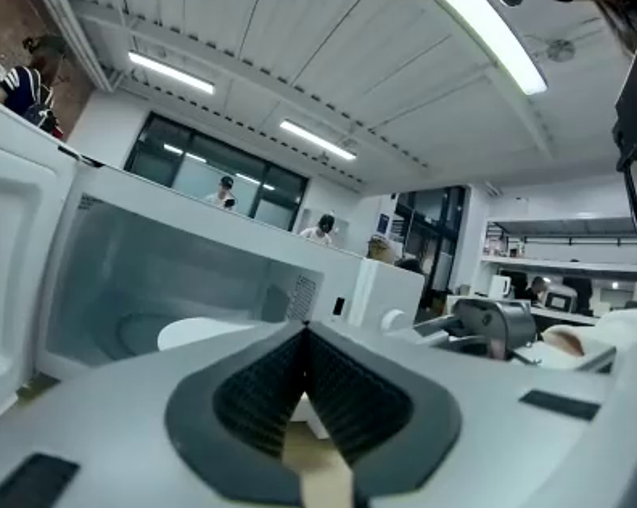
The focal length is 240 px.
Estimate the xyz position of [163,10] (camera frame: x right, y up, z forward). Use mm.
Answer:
(-1686, 2547, 1489)

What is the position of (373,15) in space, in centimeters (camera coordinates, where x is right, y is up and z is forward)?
(50.0, 195.1, 139.8)

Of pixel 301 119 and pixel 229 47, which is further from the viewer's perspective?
pixel 301 119

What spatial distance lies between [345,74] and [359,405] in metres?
2.988

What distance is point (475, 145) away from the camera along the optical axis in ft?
9.144

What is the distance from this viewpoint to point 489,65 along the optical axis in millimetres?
1339

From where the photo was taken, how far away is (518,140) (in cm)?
234.6

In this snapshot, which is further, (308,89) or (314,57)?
(308,89)

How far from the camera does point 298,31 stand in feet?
5.690

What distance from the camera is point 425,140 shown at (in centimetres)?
310.0

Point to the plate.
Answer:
[209,333]

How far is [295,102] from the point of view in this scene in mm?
2756

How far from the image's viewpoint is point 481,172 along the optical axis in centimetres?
316.0

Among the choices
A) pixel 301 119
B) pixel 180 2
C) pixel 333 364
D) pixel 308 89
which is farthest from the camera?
pixel 301 119

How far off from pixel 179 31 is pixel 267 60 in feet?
3.807

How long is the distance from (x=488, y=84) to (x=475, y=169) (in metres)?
1.708

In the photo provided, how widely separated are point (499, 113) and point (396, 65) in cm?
130.0

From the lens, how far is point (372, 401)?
0.075 meters
